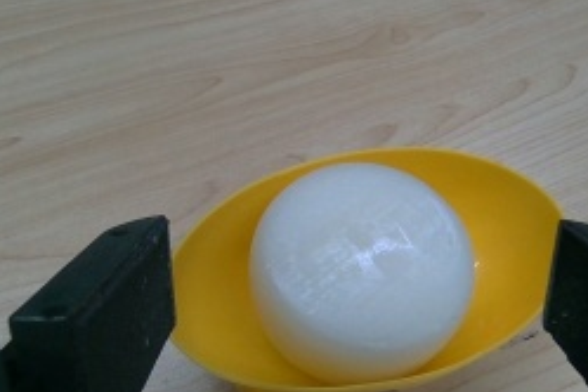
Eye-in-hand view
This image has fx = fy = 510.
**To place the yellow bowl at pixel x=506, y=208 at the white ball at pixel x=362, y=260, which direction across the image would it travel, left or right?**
left

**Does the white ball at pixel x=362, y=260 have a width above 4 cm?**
Yes

